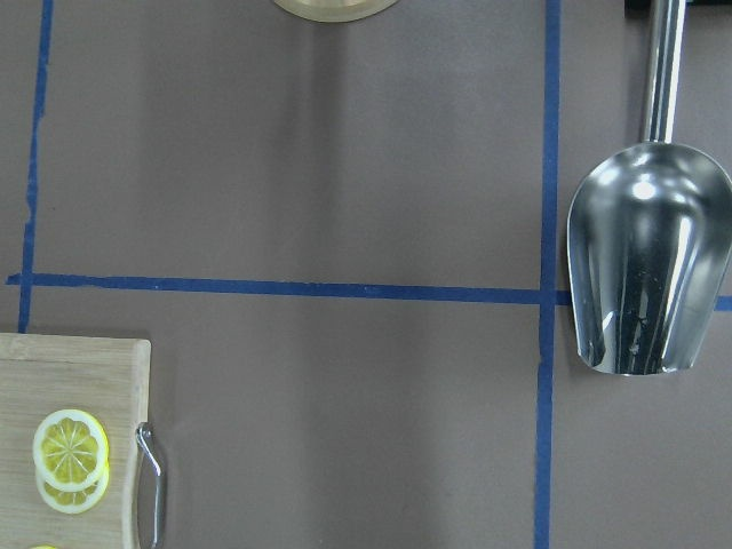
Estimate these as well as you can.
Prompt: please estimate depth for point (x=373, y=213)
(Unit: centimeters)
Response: 39.0 centimeters

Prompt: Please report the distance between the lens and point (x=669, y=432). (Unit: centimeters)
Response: 35.3 centimeters

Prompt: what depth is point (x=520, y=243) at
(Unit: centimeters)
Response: 37.4 centimeters

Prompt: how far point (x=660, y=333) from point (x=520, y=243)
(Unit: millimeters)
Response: 105 millimeters

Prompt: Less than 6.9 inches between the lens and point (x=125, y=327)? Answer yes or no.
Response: No

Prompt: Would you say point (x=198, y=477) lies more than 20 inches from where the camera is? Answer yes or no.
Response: No

